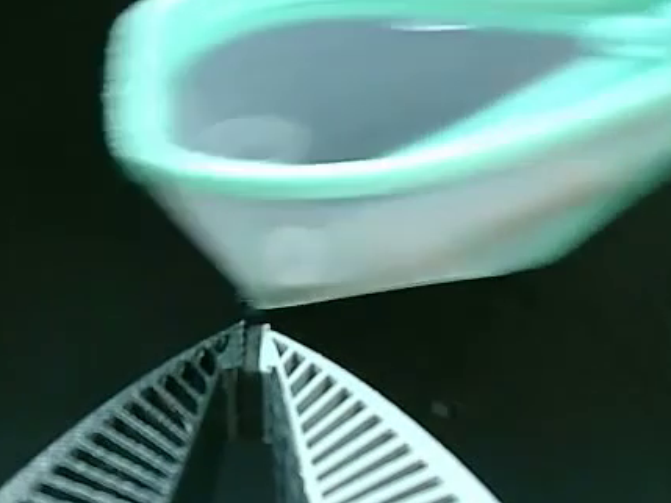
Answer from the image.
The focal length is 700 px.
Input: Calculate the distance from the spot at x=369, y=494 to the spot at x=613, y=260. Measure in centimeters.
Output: 26.6 centimeters
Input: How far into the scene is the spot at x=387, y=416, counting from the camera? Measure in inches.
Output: It's about 4.2 inches away.
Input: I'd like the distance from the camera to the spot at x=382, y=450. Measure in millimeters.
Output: It's 98 millimeters away.
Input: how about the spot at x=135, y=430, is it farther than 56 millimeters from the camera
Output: Yes.
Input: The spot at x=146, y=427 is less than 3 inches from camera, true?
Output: No.
